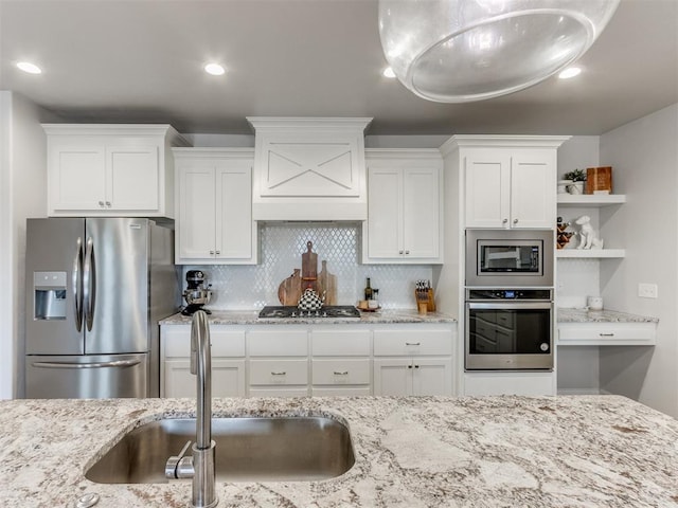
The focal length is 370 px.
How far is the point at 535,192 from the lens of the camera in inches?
111

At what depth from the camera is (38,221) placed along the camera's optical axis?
2516 millimetres

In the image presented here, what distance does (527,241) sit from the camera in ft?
9.25

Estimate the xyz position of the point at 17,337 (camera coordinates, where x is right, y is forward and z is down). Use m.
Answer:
(-2.25, 2.57, 0.58)

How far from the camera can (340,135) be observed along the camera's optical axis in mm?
3018

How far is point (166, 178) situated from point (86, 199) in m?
0.62

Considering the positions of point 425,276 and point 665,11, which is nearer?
point 665,11

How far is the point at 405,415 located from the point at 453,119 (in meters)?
2.64

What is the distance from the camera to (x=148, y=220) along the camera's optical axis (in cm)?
264

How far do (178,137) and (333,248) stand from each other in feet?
5.46

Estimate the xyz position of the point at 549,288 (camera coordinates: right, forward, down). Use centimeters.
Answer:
(160, 280, 26)

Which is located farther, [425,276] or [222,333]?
[425,276]

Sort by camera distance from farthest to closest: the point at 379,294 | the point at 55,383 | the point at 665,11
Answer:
the point at 379,294
the point at 55,383
the point at 665,11

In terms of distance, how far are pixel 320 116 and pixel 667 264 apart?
2.94 m

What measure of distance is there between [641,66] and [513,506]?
8.66 feet

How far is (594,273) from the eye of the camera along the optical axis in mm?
3553

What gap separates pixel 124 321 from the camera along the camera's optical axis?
2.55 meters

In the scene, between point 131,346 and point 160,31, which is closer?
point 160,31

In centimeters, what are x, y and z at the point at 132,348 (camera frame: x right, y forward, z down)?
(-144, 256, 66)

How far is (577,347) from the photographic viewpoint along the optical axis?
11.7ft

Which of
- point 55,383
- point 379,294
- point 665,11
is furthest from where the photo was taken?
point 379,294

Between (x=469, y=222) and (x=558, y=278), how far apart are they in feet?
4.62

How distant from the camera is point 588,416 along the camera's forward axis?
117 cm
